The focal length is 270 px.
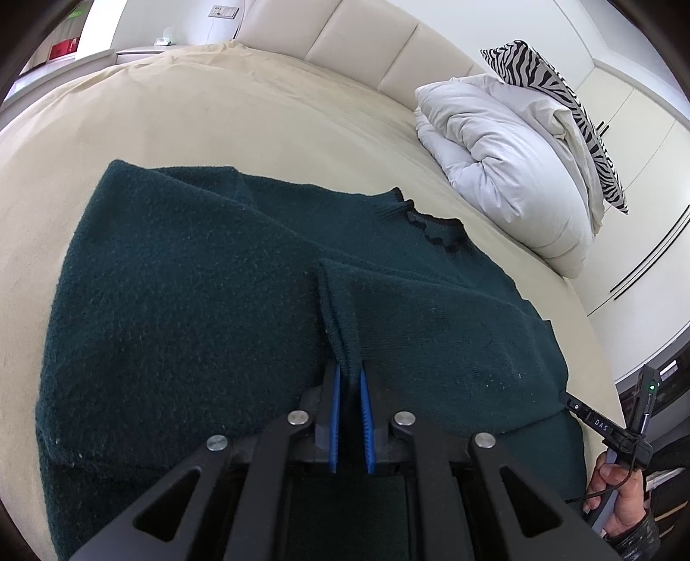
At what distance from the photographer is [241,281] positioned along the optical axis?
11.0cm

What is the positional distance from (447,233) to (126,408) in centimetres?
28.3

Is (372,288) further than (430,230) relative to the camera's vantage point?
No

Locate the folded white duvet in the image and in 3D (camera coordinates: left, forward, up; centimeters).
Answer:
(496, 164), at (-29.3, 39.8, 25.6)

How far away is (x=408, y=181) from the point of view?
33.9 centimetres

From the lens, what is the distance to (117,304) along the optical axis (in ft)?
0.234

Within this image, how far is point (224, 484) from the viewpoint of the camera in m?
0.052

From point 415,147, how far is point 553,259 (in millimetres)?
480

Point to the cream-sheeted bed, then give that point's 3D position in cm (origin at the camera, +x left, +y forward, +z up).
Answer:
(216,121), at (12.7, 19.9, 17.7)

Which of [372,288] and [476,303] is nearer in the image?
[372,288]

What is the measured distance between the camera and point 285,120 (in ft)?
0.904

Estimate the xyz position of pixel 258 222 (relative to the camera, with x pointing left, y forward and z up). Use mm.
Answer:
(44, 129, 40)

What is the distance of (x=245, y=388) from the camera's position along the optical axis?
91 millimetres

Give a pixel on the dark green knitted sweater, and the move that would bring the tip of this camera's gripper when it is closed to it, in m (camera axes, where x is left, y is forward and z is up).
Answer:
(194, 302), offset (0.058, -0.038, 0.033)

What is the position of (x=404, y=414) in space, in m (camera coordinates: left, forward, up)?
(-0.020, 0.079, -0.037)

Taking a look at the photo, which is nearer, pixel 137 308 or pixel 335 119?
pixel 137 308

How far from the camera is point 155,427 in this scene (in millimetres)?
65

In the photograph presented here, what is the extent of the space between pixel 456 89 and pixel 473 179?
0.910 feet

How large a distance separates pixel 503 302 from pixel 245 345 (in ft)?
0.774

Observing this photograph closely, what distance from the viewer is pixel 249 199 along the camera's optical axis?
0.462 ft
